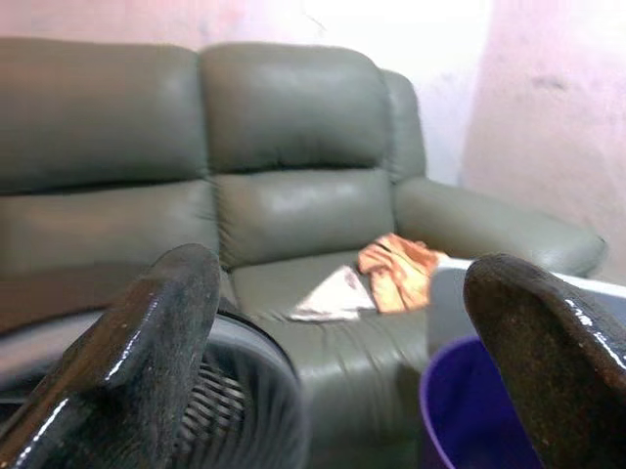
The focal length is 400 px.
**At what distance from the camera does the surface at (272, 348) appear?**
26.9 cm

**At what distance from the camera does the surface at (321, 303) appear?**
85.8 cm

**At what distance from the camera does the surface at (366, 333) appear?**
77.9 cm

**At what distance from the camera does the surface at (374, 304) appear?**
87.7 cm

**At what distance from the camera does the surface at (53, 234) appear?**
85.5 cm

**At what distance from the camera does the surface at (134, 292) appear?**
7.2 cm

